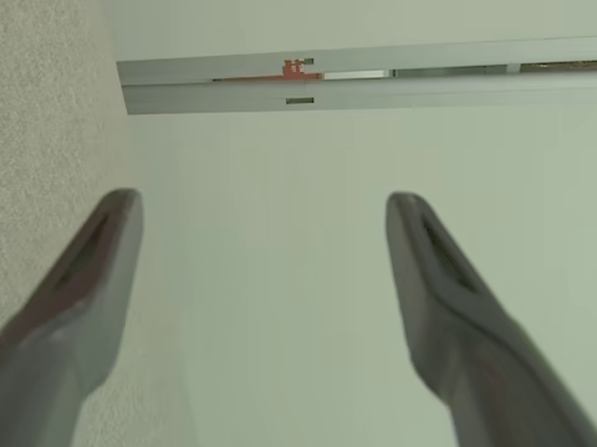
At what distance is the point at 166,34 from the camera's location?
710mm

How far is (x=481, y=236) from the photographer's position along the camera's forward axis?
88.7cm

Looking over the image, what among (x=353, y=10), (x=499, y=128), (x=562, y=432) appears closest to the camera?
(x=562, y=432)

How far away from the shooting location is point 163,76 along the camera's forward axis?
745 mm

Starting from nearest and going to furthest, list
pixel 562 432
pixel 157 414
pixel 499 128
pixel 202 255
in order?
pixel 562 432
pixel 157 414
pixel 499 128
pixel 202 255

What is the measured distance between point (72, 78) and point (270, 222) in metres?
0.569

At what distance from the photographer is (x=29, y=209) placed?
0.880 ft

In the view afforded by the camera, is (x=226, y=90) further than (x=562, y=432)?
Yes

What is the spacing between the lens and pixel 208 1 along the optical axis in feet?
2.253

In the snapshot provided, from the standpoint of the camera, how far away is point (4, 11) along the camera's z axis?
24.6 centimetres

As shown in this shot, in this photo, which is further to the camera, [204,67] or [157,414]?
[204,67]

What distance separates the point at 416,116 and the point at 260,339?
1.503 ft

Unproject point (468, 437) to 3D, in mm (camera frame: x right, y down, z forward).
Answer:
(21, 26, 79)

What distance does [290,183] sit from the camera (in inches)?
32.92

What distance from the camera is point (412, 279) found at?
3.72 inches

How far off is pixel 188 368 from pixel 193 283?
19.7 centimetres

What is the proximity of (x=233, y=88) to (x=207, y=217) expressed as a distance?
0.206 metres

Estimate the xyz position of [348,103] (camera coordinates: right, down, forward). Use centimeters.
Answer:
(6.4, -15.3, 76.7)

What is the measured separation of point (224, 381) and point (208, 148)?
47.1cm

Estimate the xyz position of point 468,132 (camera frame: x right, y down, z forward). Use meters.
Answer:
(0.216, -0.118, 0.792)

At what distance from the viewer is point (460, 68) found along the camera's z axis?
29.72 inches

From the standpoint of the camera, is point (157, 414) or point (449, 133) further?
point (449, 133)

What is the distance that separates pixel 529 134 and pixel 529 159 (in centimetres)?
3.7
